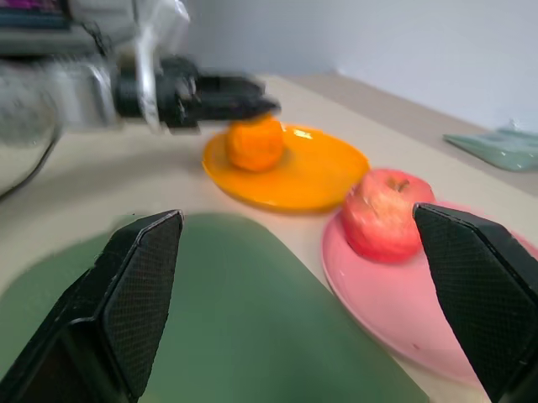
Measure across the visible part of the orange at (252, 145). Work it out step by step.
Real size ~ 6.9 cm
Opposite edges: (227, 152), (284, 138)
Apparent size = sqrt((284 - 227)**2 + (152 - 138)**2) = 59 px
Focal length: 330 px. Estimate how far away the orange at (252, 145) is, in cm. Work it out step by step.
Depth = focal length * real size / apparent size = 330 * 6.9 / 59 = 38.6 cm
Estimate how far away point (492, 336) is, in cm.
6.7
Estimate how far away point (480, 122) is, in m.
0.555
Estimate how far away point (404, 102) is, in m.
0.662
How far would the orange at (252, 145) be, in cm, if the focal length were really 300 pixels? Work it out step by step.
Depth = focal length * real size / apparent size = 300 * 6.9 / 59 = 35.1 cm
